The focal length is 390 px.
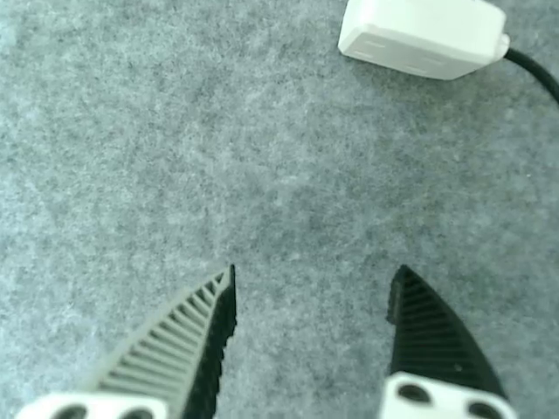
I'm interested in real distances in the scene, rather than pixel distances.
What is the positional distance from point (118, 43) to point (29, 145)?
0.173 feet

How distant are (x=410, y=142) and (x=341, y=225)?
0.043m

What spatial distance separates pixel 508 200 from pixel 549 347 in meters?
0.065

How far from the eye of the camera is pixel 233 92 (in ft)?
0.510

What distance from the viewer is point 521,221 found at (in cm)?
16.3

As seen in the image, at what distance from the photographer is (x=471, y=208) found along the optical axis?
16.2 centimetres

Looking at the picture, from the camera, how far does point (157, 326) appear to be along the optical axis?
96 mm

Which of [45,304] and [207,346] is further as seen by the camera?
[45,304]

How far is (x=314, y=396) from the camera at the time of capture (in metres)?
0.162

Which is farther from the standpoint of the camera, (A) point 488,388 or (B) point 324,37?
(B) point 324,37

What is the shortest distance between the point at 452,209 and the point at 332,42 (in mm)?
83

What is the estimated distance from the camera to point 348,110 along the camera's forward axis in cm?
15.8

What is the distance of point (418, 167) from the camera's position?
16.0 centimetres

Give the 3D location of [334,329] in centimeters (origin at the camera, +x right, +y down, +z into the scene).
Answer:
(2.3, 4.9, 16.2)

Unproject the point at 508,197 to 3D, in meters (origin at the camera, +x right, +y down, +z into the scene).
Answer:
(0.094, -0.005, 0.162)

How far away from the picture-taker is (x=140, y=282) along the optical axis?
0.158 m

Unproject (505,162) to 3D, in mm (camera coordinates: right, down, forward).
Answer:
(92, -19, 161)

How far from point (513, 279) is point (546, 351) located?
0.114 ft

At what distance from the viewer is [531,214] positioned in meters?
0.163

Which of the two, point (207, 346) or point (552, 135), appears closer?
point (207, 346)

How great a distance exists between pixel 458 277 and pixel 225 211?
9.9 cm
